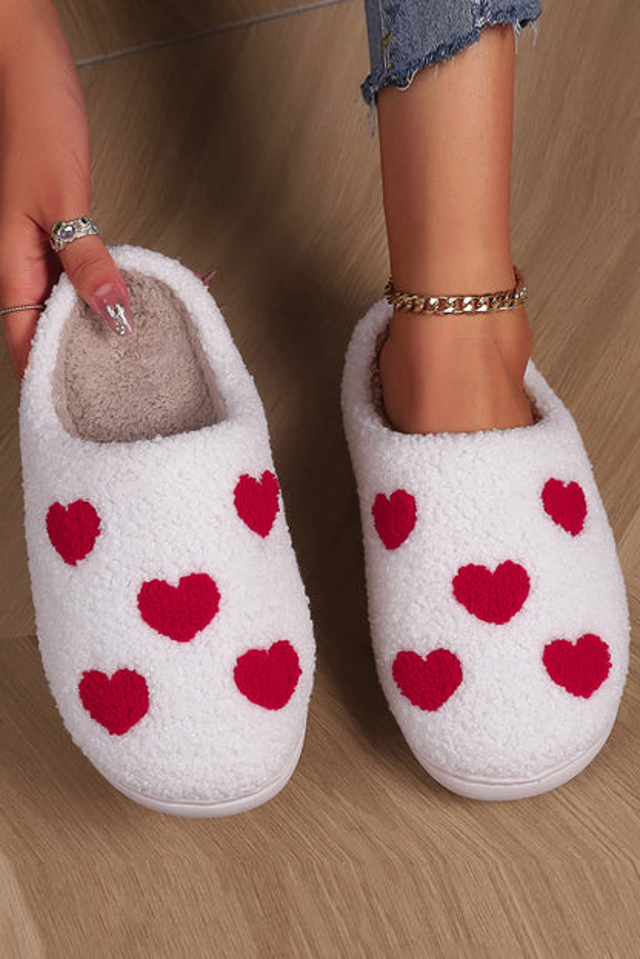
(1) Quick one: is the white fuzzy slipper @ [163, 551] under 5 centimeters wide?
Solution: no
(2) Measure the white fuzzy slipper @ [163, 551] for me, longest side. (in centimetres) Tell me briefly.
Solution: 25.8 centimeters.
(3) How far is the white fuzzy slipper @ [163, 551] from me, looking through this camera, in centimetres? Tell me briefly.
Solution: The white fuzzy slipper @ [163, 551] sits about 69.8 centimeters away.
